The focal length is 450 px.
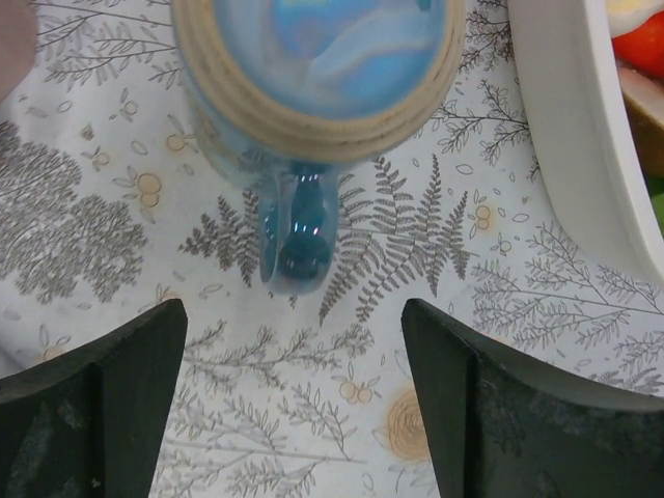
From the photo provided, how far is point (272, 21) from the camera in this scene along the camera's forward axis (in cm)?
11.8

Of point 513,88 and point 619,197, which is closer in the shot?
point 619,197

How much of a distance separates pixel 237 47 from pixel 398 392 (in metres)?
0.202

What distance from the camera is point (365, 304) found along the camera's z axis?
0.808 feet

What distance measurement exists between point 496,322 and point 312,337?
0.109 m

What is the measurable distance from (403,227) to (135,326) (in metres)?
0.169

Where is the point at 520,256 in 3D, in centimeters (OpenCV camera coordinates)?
(10.9, 0.5, 27.0)

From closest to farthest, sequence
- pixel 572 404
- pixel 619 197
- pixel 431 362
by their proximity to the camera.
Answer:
pixel 572 404 < pixel 431 362 < pixel 619 197

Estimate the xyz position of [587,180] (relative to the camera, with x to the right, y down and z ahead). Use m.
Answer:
(0.117, -0.032, 0.216)

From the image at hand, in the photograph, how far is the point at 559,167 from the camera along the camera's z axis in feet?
0.783

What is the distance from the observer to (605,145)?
0.630ft

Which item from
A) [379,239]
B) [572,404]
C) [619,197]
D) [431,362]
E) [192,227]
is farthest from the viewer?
[379,239]

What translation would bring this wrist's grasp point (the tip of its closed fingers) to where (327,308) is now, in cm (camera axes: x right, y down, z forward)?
(1.0, 1.2, 9.2)

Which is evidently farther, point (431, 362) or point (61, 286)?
point (61, 286)

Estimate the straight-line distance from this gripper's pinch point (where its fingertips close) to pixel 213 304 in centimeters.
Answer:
9.0

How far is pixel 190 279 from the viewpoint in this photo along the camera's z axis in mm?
221

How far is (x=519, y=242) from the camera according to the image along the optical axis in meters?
0.270

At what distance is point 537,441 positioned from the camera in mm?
69

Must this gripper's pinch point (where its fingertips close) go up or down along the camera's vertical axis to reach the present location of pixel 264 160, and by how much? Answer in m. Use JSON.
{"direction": "up", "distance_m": 0.046}

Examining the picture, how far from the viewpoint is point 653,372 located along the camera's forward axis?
0.298 metres

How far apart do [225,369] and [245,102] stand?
15.5cm

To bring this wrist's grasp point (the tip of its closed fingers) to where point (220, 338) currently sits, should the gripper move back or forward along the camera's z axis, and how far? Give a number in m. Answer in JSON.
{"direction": "forward", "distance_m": 0.078}

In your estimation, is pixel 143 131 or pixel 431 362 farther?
pixel 143 131

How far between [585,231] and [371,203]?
0.110 metres

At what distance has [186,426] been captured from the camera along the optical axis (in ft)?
0.733

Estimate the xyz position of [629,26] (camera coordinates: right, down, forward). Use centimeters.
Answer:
(13.1, -9.9, 21.0)

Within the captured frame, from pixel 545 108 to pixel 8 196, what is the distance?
265 mm
